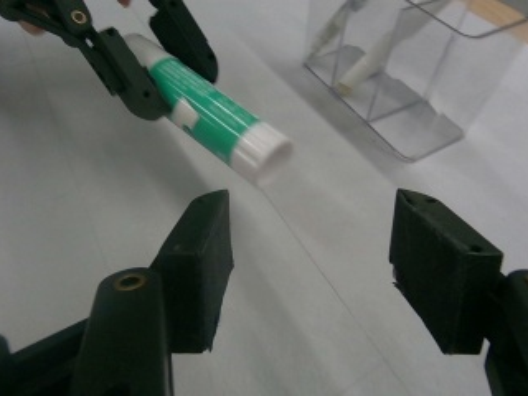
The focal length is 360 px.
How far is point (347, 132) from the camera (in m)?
0.245
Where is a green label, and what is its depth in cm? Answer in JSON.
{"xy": [208, 116], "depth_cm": 14.9}
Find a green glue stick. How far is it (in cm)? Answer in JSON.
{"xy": [245, 142], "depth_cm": 14.3}
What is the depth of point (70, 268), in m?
0.177
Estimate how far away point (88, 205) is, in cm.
19.9
